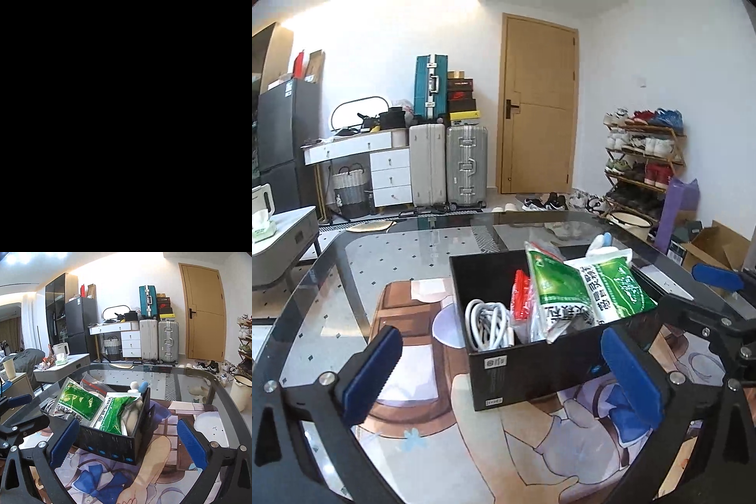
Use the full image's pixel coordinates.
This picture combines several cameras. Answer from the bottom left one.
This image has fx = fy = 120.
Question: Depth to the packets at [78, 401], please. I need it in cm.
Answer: 16.6 cm

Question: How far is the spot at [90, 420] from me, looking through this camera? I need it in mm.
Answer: 162 mm

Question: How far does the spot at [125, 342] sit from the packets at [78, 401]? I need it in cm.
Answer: 202.0 cm

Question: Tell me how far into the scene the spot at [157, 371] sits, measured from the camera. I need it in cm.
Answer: 53.0 cm

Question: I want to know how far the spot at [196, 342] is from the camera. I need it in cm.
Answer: 204.0 cm

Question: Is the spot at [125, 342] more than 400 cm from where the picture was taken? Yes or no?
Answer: no

